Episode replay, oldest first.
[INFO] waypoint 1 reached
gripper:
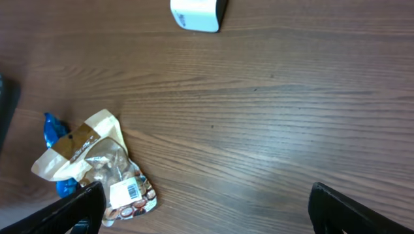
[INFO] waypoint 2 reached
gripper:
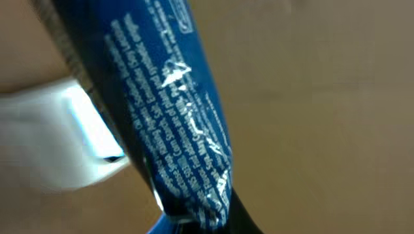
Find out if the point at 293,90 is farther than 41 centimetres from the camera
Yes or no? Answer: no
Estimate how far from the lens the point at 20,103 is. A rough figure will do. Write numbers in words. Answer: seventeen centimetres
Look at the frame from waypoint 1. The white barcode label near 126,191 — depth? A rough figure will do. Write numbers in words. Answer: thirty-six centimetres
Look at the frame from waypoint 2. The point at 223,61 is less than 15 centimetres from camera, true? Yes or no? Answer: no
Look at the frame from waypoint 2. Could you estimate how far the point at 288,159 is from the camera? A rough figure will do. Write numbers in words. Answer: thirty-one centimetres
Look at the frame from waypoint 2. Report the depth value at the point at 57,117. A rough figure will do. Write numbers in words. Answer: sixteen centimetres
